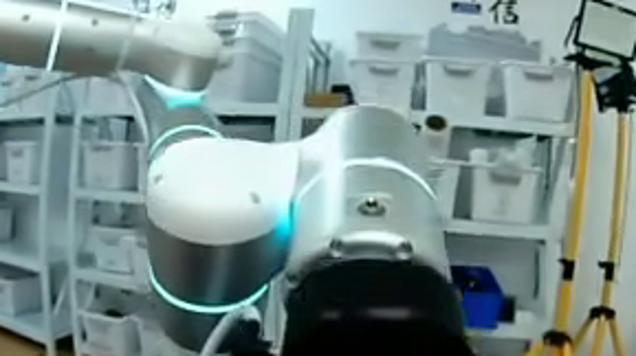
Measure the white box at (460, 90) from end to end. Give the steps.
Physical span ≈ 24.3 cm
Opposite edges: (428, 90), (487, 90)
Apparent span = 487 - 428 = 59 px
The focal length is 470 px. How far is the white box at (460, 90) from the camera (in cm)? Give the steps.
Distance from the camera = focal length * physical span / apparent span = 470 * 24.3 / 59 = 193.6 cm
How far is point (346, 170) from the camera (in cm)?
28.7
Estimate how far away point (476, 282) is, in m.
2.094
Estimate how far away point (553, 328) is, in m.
1.736
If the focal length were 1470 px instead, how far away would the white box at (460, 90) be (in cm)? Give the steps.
Distance from the camera = focal length * physical span / apparent span = 1470 * 24.3 / 59 = 605.4 cm
